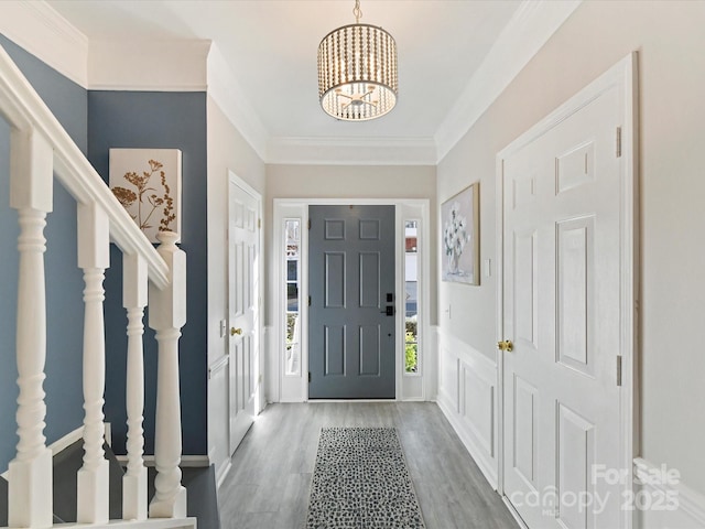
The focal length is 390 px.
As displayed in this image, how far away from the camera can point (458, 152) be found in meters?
3.07

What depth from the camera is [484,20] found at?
1943 mm

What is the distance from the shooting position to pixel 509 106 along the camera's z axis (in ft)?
7.03

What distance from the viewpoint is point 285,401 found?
12.4 ft

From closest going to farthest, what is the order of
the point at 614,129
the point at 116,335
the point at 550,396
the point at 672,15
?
1. the point at 672,15
2. the point at 614,129
3. the point at 550,396
4. the point at 116,335

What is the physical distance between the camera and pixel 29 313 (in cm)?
75

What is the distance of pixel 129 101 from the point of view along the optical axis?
219cm

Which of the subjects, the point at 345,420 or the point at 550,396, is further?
the point at 345,420

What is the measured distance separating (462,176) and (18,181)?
2750mm

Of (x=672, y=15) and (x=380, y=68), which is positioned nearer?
(x=672, y=15)

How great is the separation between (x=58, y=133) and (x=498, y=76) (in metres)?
2.20

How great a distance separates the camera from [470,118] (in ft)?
9.02

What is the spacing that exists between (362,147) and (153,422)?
2.82m

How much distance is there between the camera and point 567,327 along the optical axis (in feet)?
5.25

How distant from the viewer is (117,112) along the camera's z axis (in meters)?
2.19

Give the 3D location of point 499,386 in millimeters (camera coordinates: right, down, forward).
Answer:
(843, 698, 2221)

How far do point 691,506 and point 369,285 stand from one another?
2.91m

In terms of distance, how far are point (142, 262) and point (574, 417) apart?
165cm

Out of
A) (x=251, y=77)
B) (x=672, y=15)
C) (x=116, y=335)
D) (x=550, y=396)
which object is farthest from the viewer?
(x=251, y=77)

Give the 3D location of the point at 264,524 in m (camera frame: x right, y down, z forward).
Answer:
(-0.45, 1.35, 2.01)

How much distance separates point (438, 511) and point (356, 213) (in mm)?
2553

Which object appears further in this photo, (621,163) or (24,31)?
(24,31)

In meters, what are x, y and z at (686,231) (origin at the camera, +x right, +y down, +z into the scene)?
(0.90, -0.09, 1.04)
